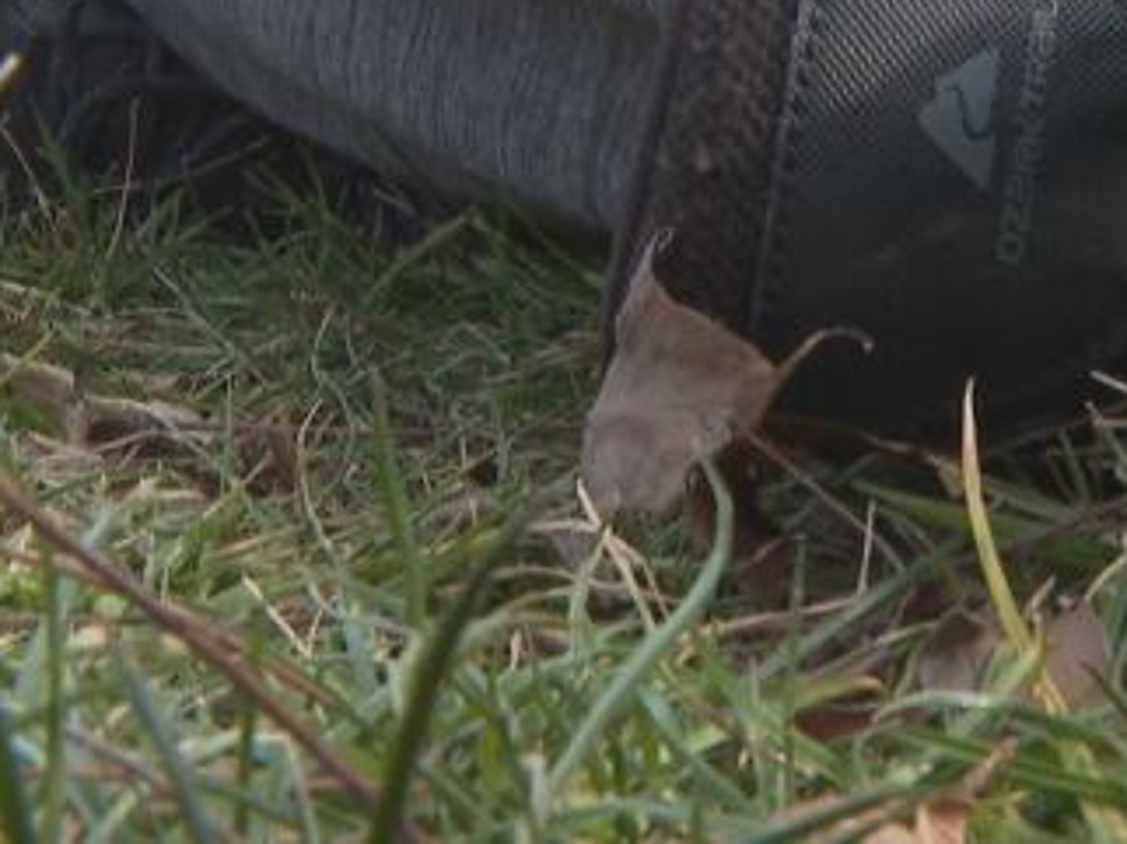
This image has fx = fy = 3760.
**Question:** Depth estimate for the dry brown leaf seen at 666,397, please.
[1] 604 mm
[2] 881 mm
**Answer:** [1]

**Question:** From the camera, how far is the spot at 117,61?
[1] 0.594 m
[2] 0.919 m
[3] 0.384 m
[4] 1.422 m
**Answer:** [2]

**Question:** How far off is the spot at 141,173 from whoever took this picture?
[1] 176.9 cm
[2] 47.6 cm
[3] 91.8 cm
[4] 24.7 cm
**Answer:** [3]

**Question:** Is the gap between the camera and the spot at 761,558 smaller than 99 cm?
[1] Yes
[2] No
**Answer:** [1]

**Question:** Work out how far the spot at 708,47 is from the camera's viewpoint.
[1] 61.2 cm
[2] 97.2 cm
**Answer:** [1]

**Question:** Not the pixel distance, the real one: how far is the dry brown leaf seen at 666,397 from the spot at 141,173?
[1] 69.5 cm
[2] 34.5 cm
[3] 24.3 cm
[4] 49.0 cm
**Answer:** [2]

